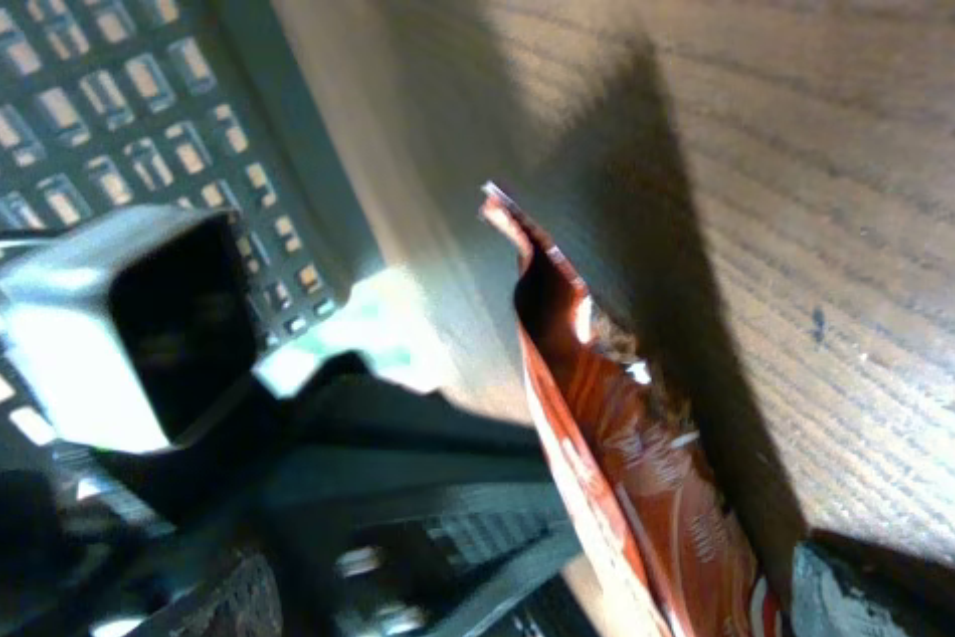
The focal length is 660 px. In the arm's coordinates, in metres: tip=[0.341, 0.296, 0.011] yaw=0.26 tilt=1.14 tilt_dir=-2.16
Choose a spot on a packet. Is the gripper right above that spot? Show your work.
Packet: at (662, 535)
Going straight down, the gripper lands at: (667, 511)
Gap right in the picture: about 0.003 m
Gap up in the picture: about 0.001 m
Picture right, in the arm's axes = (cos(yaw), sin(yaw)) = (cos(0.26), sin(0.26)) = (0.966, 0.257)
Picture up, in the arm's axes = (-sin(yaw), cos(yaw)) = (-0.257, 0.966)
Move = gap right * picture right + gap up * picture up = 0.003 * (0.966, 0.257) + 0.001 * (-0.257, 0.966) = (0.003, 0.002) m
Goal = tip + move = (0.341, 0.296) + (0.003, 0.002) = (0.344, 0.298) m
Length of the move = sqrt(0.003^2 + 0.002^2) = 0.004 m
Lined up (within 0.02 m)? 0.004 < 0.02, so yes
